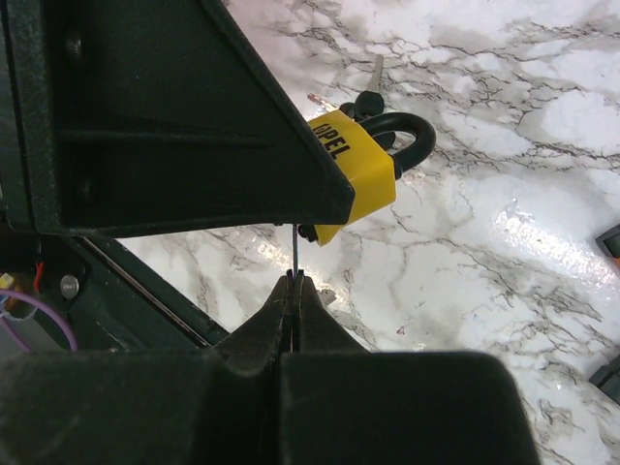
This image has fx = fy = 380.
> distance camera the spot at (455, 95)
0.329m
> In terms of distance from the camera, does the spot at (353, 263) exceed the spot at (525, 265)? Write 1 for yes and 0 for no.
1
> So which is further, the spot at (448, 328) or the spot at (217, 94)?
the spot at (448, 328)
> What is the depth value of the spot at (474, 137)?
0.324m
